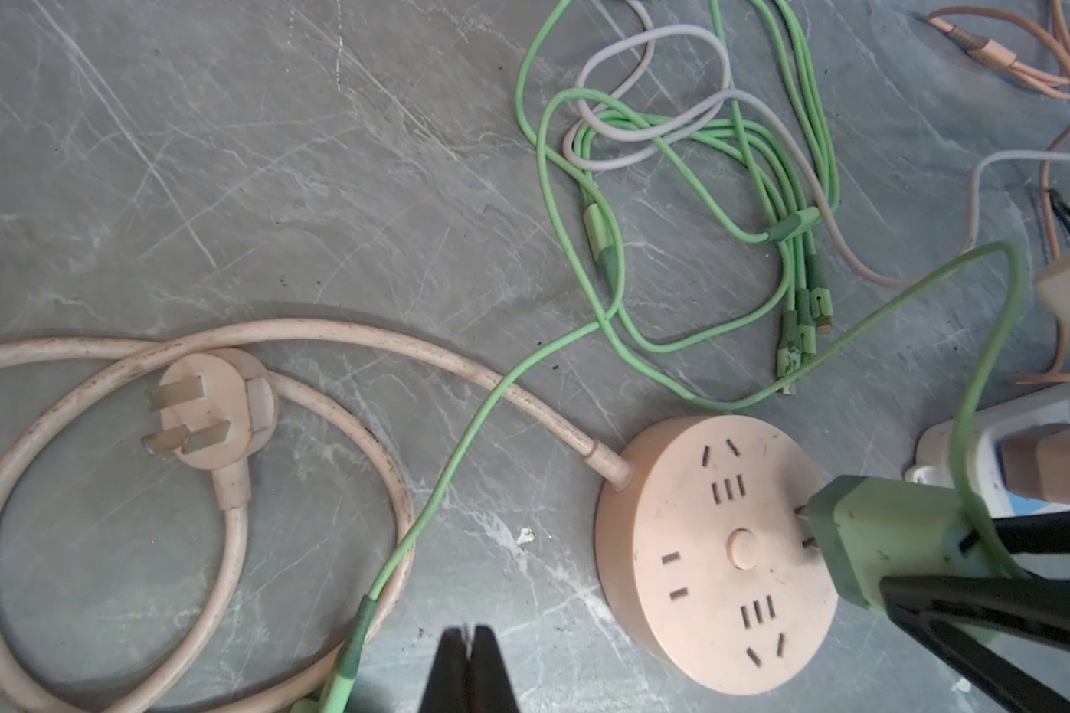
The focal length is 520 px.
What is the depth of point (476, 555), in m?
0.205
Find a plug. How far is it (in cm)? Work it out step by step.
Location: (214, 398)
Edges: (163, 375), (259, 449)
Apparent span = sqrt((259 - 163)^2 + (449 - 375)^2) = 121 px
Real span ≈ 3.8 cm
Distance = focal length * real span / apparent span = 520 * 3.8 / 121 = 16.3 cm
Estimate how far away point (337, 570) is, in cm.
19.1
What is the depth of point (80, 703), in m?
0.166
